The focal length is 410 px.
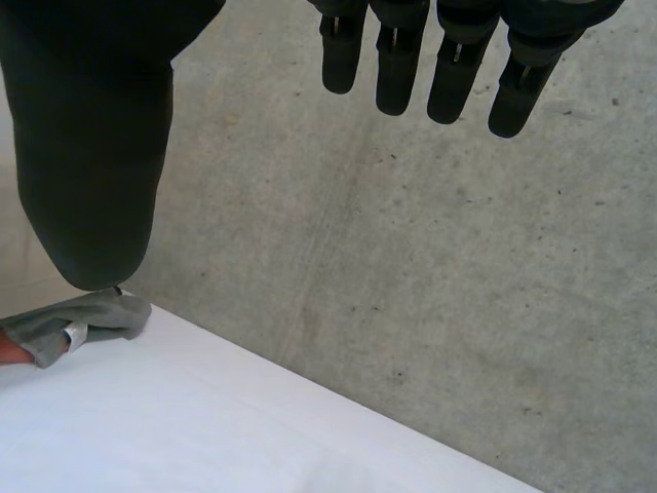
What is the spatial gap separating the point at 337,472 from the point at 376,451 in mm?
103

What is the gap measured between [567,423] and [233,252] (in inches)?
24.89

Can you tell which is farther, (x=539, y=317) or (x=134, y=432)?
(x=539, y=317)

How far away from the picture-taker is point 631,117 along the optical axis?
0.595 metres

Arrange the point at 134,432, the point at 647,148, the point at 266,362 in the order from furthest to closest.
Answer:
the point at 266,362, the point at 647,148, the point at 134,432

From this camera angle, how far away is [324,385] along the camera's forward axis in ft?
2.393

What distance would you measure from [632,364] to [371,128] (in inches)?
21.46

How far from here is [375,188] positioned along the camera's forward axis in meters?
0.708

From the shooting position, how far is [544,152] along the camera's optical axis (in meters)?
0.629

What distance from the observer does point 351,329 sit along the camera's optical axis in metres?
0.717

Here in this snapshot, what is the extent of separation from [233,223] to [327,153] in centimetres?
22.8

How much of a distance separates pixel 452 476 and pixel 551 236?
38.7 cm

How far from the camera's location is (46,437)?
0.392 metres

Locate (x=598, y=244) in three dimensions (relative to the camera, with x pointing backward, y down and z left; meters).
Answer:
(-0.605, 0.003, -0.414)

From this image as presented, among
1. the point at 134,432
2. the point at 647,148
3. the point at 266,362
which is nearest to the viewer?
the point at 134,432

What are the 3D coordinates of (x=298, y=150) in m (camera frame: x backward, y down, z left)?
(-0.752, -0.172, 0.050)

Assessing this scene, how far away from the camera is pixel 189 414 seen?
1.656 ft

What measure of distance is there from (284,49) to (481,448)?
2.562 ft

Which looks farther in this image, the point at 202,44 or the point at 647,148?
the point at 202,44

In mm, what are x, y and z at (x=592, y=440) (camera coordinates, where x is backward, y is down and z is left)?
(-603, 297, -404)

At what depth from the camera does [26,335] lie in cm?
48.9

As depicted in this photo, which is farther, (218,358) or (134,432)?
(218,358)

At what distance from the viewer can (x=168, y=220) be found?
0.836m
